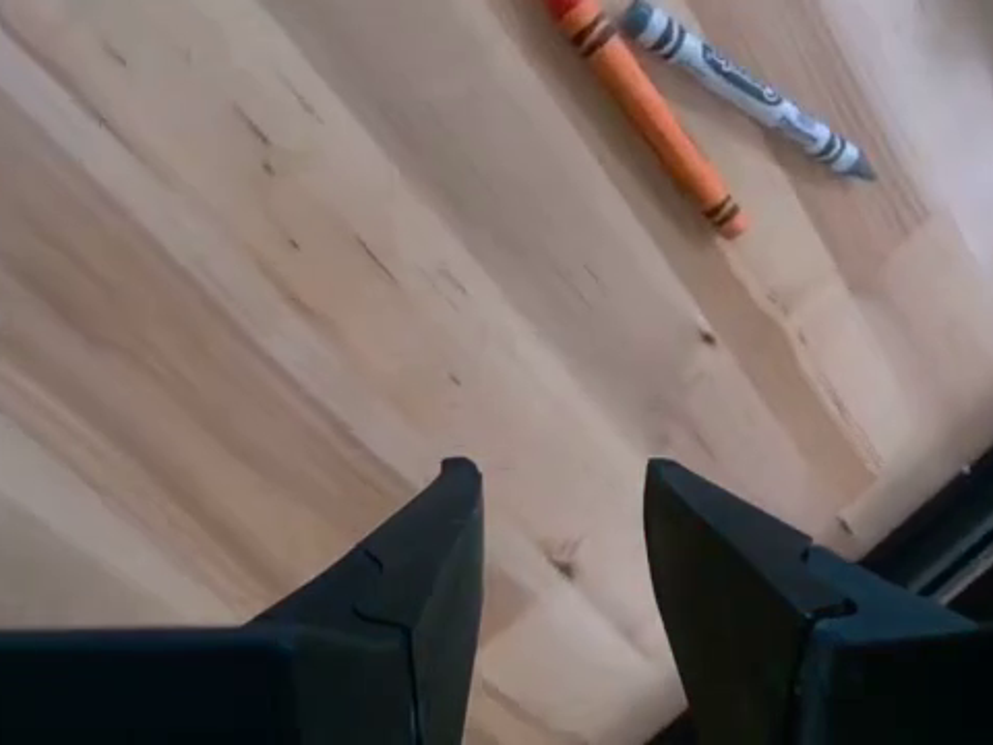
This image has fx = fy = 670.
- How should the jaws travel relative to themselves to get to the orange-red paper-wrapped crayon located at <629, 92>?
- right by 2.0 centimeters / up by 6.3 centimeters / forward by 9.7 centimeters
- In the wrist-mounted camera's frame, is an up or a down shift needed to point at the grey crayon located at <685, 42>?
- up
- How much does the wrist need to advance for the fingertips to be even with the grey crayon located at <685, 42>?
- 10.1 centimeters
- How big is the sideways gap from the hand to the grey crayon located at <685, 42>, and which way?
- right by 3.5 centimeters
